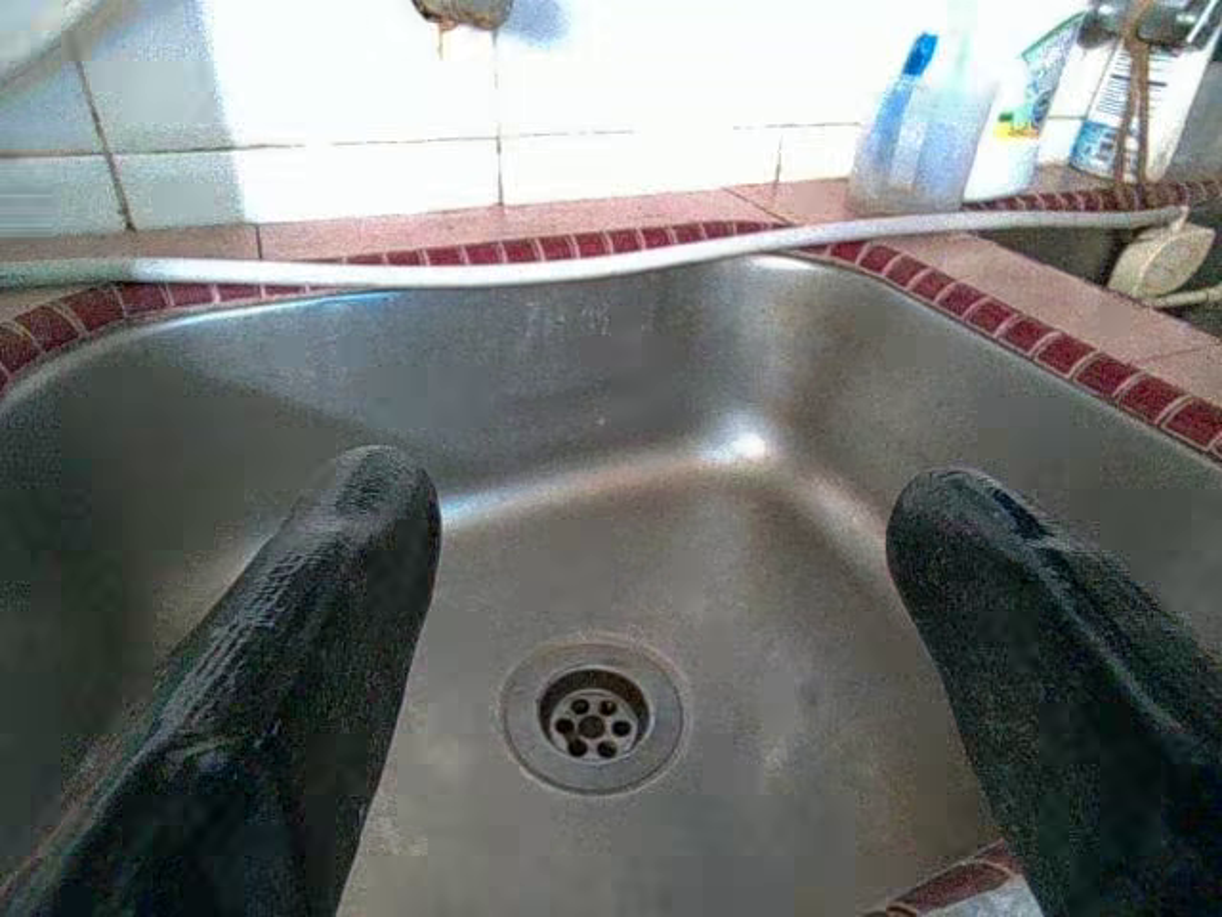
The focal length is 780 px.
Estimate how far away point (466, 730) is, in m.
0.331
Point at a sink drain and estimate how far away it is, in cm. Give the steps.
Location: (592, 711)
Endpoints: (505, 718), (680, 718)
Apparent size = 680 − 505 = 175 px
Real size ≈ 7.8 cm
Distance from the camera = focal length × real size / apparent size = 780 × 7.8 / 175 = 34.8 cm
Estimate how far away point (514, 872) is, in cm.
28.6
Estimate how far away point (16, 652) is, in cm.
25.1
